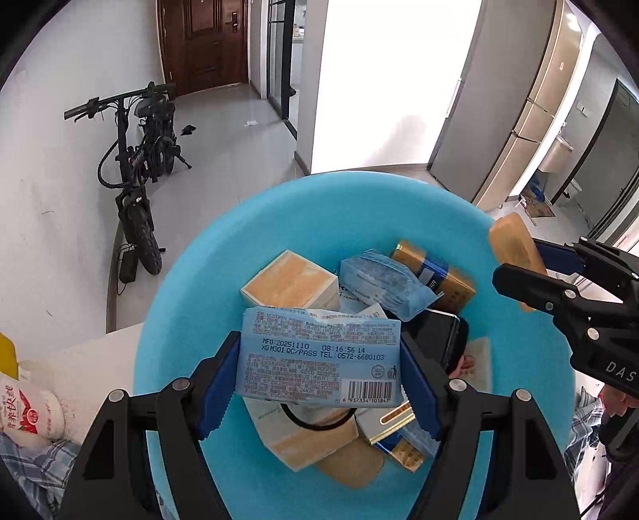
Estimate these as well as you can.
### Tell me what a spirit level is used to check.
It checks whether a surface is perfectly horizontal or vertical.

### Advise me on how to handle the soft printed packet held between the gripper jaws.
Grip it gently by its sides so the soft wrapper isn't crushed or torn.

### The blue basin at (280,208) vs point (154,127), which is nearer the lens?
The blue basin at (280,208)

### Which one's further back, point (410,229) or point (205,93)?
Point (205,93)

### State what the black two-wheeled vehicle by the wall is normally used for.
It is used for riding from place to place.

### Is the point at (513,244) further back in the scene than the tan box at (290,282)? True or false?
False

### The light blue wipes packet at (320,358) or point (170,215), which one's closer?
The light blue wipes packet at (320,358)

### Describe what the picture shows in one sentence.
A black two-jawed gripper holds a light blue printed packet over a round blue tub of small boxes and other items, with a black bike standing by a wall in a tiled room behind it.

